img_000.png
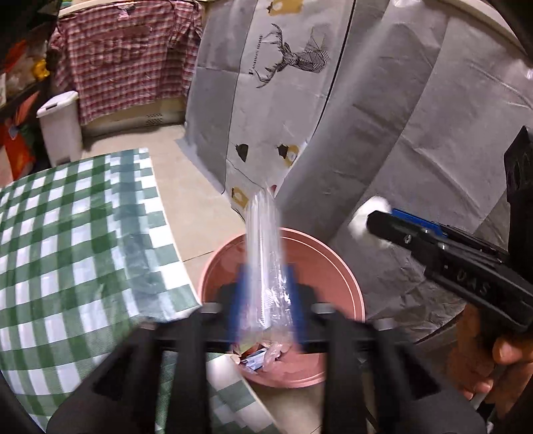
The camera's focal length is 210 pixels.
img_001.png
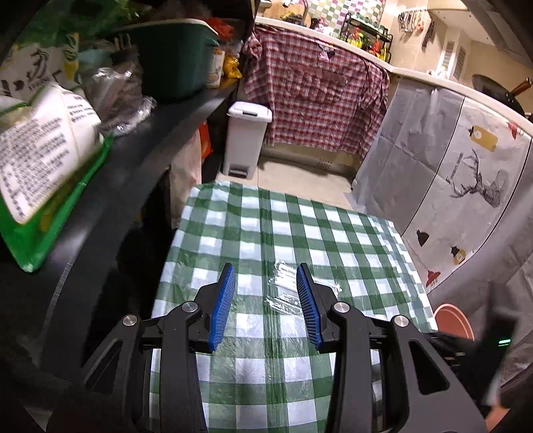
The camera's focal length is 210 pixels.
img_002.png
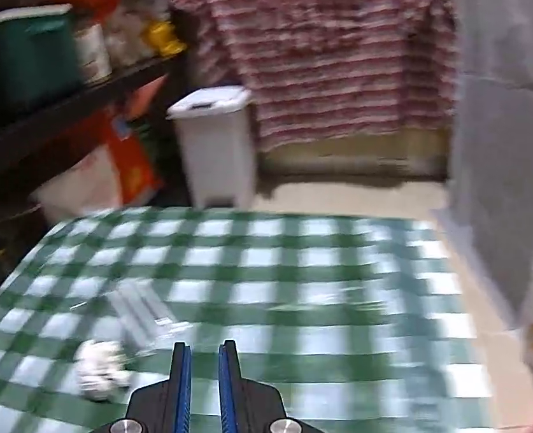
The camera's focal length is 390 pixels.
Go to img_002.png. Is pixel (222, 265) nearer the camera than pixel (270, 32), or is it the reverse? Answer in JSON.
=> {"result": "pixel (222, 265)"}
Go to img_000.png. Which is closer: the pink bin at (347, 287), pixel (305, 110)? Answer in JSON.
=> {"result": "pink bin at (347, 287)"}
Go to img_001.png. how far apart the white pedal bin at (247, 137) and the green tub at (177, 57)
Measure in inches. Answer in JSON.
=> {"result_in": 25.0}
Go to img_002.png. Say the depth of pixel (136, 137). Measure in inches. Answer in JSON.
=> {"result_in": 36.5}
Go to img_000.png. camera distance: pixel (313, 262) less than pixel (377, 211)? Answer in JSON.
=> {"result": false}
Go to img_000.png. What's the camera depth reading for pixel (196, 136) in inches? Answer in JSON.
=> {"result_in": 34.6}
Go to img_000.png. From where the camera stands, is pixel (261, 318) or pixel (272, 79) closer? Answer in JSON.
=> {"result": "pixel (261, 318)"}
